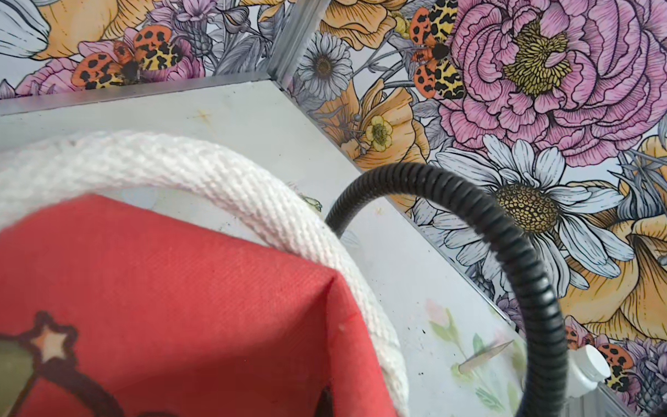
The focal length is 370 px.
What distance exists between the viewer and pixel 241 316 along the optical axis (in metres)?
0.090

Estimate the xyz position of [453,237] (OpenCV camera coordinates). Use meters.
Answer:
(0.235, 0.052, 0.715)

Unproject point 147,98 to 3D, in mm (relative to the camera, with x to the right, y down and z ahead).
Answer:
(-254, -141, 514)

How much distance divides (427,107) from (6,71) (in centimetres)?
57.8

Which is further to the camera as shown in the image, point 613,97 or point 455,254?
point 455,254

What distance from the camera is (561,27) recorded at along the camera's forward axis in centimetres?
52.5

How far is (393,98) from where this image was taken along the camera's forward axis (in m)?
0.688

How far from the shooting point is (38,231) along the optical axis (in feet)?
0.259

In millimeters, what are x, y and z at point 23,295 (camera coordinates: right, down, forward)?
(-63, 17, 79)

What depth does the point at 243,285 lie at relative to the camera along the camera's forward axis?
8.9cm

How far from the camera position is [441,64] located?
24.63 inches

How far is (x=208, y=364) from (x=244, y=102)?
579mm

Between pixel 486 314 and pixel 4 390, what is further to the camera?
pixel 486 314

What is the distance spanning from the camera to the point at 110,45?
0.469 meters

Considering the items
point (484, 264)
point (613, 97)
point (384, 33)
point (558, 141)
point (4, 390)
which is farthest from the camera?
point (484, 264)

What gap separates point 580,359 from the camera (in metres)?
0.478

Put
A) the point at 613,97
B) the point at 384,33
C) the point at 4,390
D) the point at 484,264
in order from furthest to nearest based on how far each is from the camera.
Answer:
the point at 484,264, the point at 384,33, the point at 613,97, the point at 4,390

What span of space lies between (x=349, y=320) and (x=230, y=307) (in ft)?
0.092

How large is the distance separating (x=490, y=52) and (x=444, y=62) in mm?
74

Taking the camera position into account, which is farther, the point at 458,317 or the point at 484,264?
the point at 484,264

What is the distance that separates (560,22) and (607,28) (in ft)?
0.202

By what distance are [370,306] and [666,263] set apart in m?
0.689

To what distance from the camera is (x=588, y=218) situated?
0.589 meters
